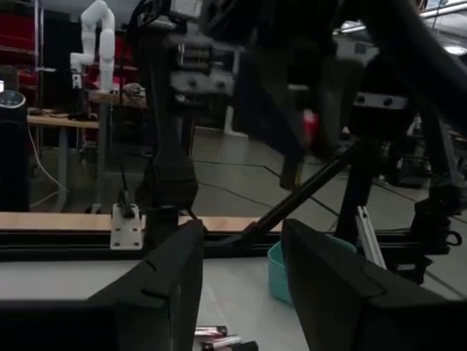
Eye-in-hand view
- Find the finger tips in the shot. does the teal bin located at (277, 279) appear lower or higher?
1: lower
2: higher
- 1
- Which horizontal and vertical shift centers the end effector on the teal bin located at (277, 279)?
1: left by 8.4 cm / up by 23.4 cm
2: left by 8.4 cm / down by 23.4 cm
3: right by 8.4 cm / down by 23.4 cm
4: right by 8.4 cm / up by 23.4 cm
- 3
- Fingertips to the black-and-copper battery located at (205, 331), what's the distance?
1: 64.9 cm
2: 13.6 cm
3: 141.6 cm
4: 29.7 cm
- 4
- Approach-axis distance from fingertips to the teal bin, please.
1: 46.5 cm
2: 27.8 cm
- 2
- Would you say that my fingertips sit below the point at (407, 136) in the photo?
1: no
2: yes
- 2
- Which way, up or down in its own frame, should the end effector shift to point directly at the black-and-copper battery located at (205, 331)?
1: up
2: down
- 2
